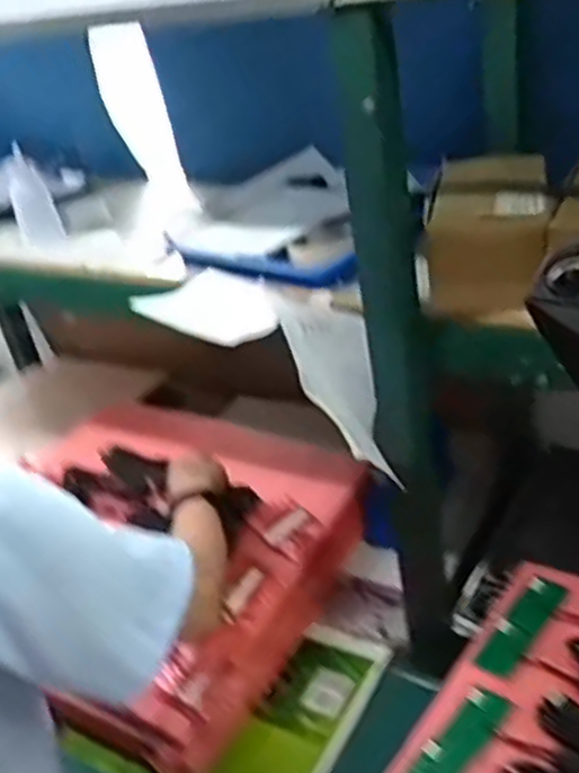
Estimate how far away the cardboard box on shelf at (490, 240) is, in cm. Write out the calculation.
Edge pixels: (495, 154), (496, 321)
Actual size ≈ 15.7 cm
Apparent size = √((496 - 495)² + (321 - 154)²) = 167 px
Focal length ≈ 810 px
Depth = focal length · actual size / apparent size = 810 · 15.7 / 167 = 76.1 cm
